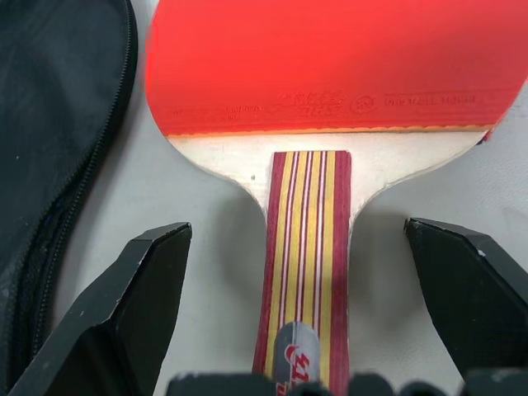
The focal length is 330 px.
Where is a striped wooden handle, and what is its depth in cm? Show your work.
Pixel: (302, 247)
Endpoints: (265, 265), (347, 273)
Span in pixels = √((347 − 265)² + (273 − 265)²) = 82 px
Real span ≈ 2.3 cm
Distance = focal length × real span / span in pixels = 330 × 2.3 / 82 = 9.3 cm
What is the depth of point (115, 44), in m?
0.149
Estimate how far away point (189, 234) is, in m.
0.095
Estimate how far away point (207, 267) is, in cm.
11.3
